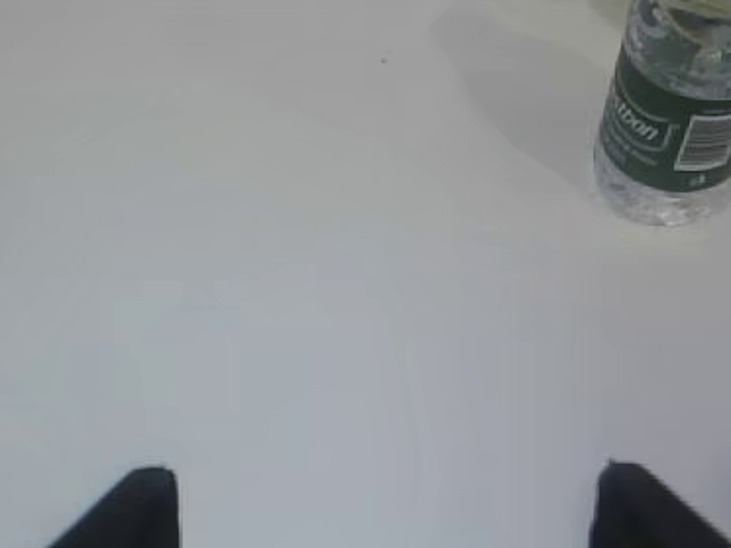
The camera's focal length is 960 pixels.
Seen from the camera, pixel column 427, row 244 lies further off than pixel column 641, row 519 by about thirty-one centimetres.
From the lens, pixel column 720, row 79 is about thirty-four centimetres away.
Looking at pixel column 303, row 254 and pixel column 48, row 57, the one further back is pixel column 48, row 57.
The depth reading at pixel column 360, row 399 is thirty-seven centimetres.
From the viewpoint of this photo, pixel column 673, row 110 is thirty-five centimetres away.
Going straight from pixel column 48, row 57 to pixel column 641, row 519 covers forty-four centimetres.
